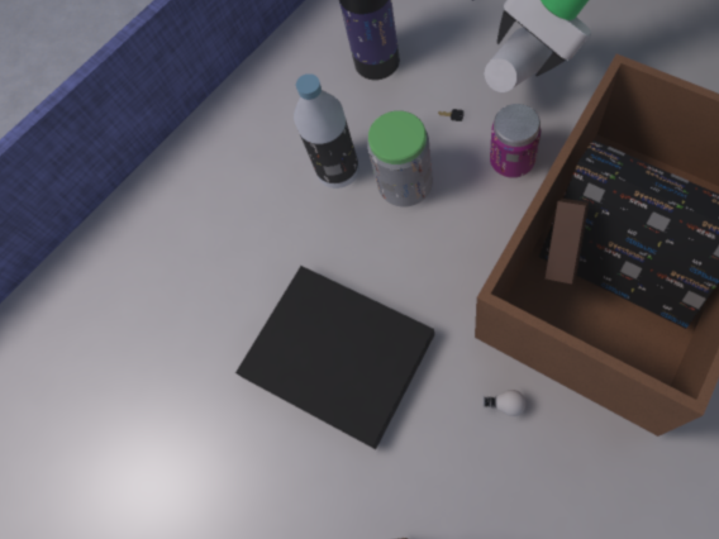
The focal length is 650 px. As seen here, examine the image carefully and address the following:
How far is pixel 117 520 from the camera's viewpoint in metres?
0.87

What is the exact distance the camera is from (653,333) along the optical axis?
0.84 m

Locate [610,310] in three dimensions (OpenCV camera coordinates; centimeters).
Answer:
(33.9, 5.6, 86.4)

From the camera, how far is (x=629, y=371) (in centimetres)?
67.1

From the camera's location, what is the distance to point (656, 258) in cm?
77.9

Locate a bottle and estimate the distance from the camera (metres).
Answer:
[325,133], 0.861 metres

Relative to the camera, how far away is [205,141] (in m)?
1.06

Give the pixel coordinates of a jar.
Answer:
(514, 141)

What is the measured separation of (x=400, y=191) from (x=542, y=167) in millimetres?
224

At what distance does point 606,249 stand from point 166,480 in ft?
2.10

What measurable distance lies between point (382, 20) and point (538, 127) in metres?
0.28

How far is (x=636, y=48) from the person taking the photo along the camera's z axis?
3.319ft

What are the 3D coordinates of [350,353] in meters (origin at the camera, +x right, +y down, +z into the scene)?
(-0.012, 0.110, 0.870)

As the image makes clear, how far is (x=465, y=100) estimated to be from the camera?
1022 millimetres

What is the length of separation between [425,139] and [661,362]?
0.42m

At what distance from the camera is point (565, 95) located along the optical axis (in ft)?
3.28

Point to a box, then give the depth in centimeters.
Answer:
[653, 233], 76.2 centimeters
